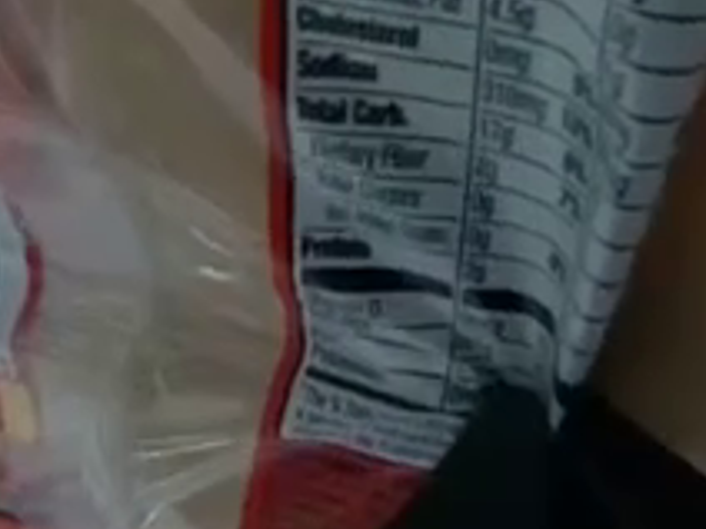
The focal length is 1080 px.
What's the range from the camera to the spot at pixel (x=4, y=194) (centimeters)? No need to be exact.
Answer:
Its depth is about 15cm.
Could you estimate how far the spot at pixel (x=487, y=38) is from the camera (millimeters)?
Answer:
98mm.
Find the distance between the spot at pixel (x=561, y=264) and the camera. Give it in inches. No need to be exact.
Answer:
Around 4in.
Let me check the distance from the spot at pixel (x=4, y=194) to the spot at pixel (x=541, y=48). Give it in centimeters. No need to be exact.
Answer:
Estimated: 8cm.
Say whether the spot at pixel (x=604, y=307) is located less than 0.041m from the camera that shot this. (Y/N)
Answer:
N
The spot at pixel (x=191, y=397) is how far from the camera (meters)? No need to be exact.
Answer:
0.14m, roughly.
